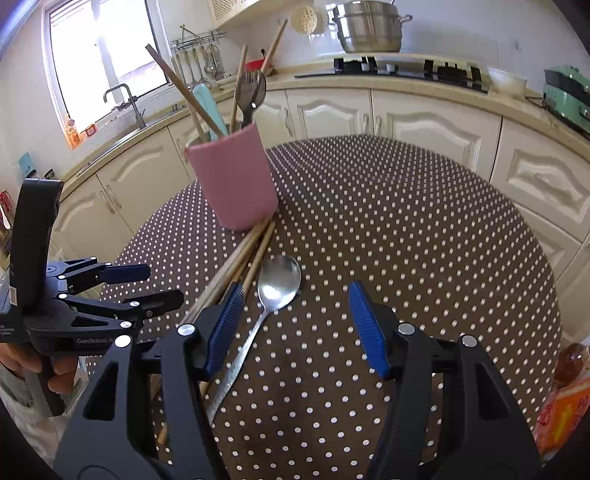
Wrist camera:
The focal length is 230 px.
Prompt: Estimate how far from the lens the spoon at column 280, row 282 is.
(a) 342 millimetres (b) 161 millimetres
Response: b

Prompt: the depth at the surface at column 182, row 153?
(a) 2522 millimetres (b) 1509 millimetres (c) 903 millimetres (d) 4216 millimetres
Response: c

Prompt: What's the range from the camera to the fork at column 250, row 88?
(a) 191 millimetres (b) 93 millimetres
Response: a

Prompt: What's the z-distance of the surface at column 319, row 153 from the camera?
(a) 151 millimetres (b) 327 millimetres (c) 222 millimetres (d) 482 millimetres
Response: b

